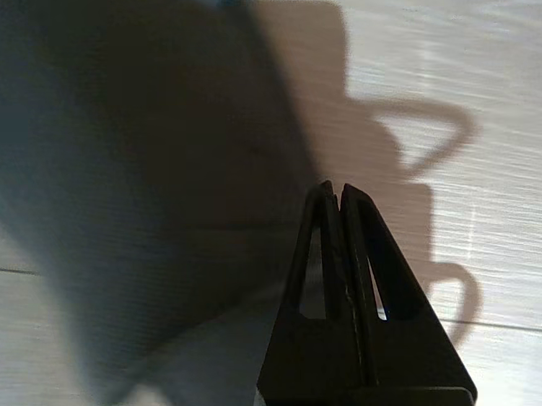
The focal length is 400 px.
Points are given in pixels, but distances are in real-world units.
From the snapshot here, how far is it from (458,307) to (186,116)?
0.448ft

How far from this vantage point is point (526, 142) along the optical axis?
0.158 meters

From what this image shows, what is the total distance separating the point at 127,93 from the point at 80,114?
1.6cm

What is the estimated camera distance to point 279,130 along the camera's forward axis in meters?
0.144

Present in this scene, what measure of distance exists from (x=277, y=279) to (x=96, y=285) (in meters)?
0.064

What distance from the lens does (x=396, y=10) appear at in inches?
5.60

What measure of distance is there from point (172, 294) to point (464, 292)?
0.399 ft

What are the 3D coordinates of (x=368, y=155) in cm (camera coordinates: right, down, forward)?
(3.8, -1.8, 15.1)

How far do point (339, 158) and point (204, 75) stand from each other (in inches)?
2.20

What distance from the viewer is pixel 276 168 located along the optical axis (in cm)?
14.7

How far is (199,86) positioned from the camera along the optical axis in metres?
0.138

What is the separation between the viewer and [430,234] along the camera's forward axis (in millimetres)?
159

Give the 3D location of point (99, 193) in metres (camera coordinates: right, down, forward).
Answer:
(-0.058, -0.003, 0.140)

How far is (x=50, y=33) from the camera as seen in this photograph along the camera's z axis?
0.130 m

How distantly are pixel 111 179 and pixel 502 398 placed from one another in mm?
198

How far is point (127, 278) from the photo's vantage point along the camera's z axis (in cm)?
14.6

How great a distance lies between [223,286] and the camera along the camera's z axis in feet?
0.499

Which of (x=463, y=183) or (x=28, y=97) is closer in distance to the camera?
(x=28, y=97)

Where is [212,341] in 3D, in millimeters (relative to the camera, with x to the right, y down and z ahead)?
(-23, 54, 156)
